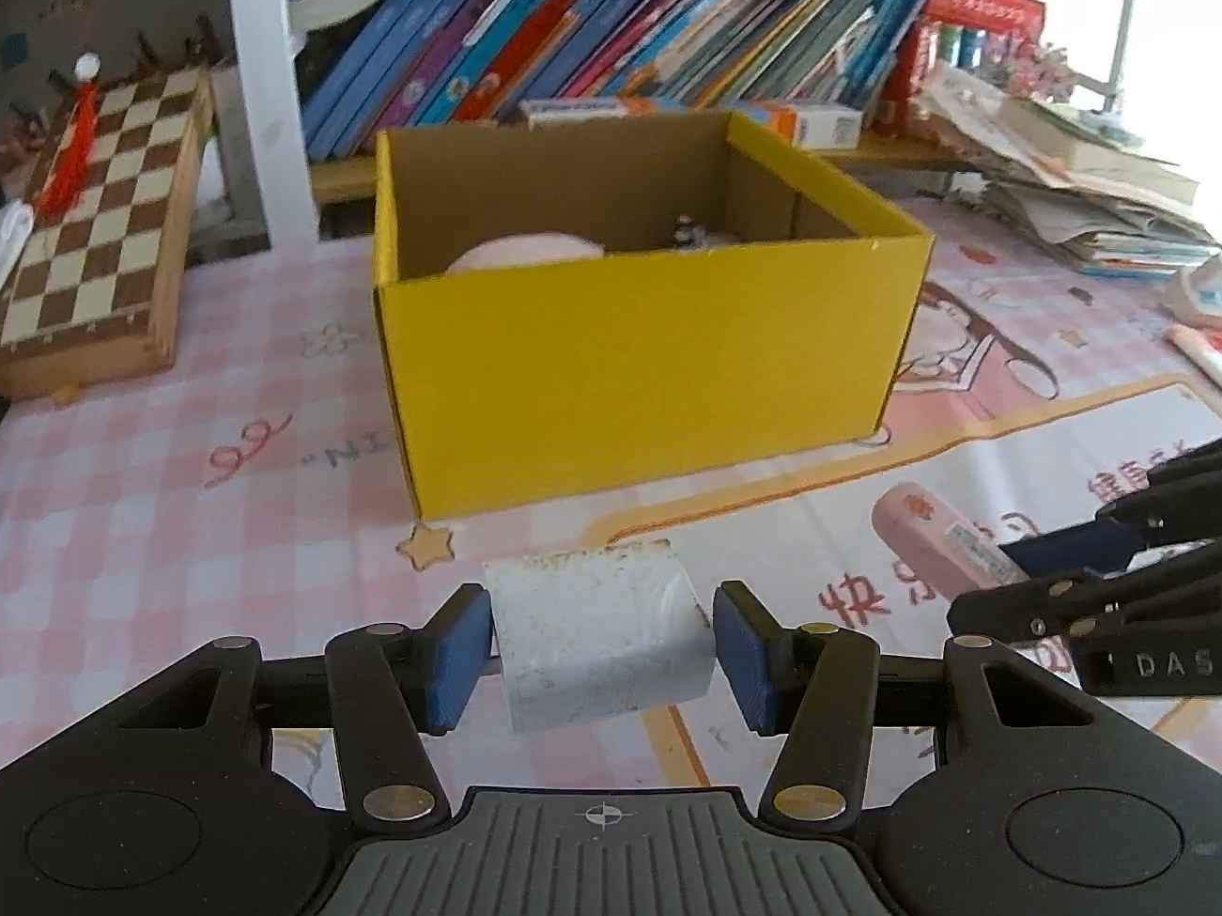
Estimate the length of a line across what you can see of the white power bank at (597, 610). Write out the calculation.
Physical size ≈ 3.9 cm
Edges: (585, 549), (619, 714)
Size in pixels = √((619 − 585)² + (714 − 549)²) = 168 px
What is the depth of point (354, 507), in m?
0.308
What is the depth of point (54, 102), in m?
0.511
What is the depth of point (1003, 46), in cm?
68.4
